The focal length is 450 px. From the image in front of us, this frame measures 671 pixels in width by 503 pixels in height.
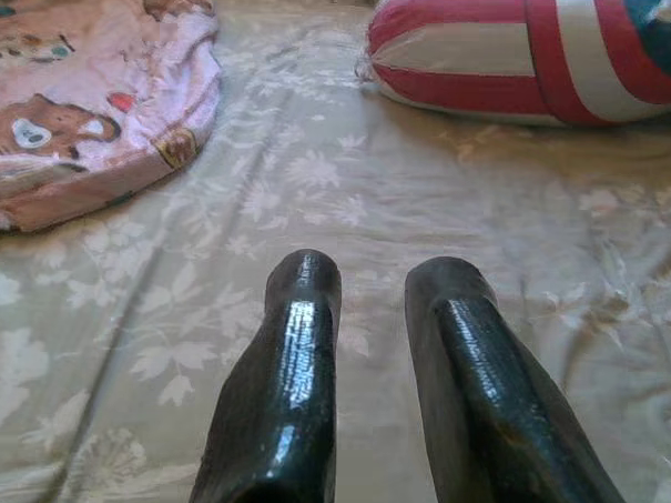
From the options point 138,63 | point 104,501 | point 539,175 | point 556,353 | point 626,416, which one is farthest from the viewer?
point 138,63

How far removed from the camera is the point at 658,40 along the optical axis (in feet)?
2.108

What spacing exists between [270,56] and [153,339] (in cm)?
71.0

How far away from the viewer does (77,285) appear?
46.9cm

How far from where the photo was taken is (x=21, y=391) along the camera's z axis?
0.379 m

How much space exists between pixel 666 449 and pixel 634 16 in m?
0.602

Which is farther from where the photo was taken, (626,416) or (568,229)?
(568,229)

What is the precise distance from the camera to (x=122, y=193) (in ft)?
1.862

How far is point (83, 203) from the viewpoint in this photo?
0.540 meters

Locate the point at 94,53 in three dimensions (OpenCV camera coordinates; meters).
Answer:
(-0.457, -0.375, 0.846)

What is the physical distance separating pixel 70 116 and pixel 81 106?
33 mm

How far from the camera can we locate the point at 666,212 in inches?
24.23

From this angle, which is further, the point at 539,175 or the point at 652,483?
the point at 539,175

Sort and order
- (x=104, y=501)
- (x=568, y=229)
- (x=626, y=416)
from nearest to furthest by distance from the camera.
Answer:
(x=104, y=501)
(x=626, y=416)
(x=568, y=229)

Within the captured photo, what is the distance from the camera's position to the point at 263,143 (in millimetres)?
690

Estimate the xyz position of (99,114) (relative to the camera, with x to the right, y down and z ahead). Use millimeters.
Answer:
(-368, -213, 694)

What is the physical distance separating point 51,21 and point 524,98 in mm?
947

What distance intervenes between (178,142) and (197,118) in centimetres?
7.7

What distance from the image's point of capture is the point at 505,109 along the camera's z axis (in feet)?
2.371

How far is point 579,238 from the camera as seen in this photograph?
22.29 inches

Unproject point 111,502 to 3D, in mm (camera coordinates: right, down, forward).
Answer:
(-164, 184, 326)

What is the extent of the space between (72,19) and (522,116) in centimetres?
92.0

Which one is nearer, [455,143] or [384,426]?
[384,426]
